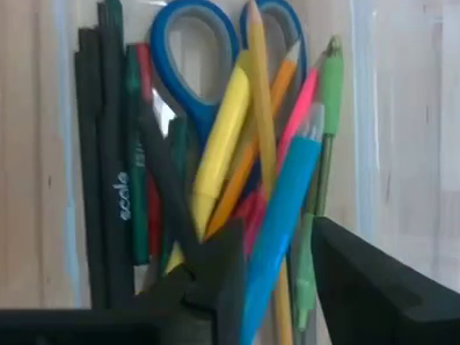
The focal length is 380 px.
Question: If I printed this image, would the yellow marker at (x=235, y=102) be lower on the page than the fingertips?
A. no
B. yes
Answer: A

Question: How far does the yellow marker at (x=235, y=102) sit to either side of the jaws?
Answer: Left: 1.4 cm

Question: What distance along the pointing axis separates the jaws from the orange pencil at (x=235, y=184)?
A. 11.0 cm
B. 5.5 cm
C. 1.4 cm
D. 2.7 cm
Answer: B

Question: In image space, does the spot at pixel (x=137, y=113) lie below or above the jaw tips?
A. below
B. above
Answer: B

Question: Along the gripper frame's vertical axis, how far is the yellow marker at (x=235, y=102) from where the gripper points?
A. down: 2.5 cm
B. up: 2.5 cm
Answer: B

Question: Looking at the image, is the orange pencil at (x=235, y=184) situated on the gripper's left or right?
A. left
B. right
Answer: A

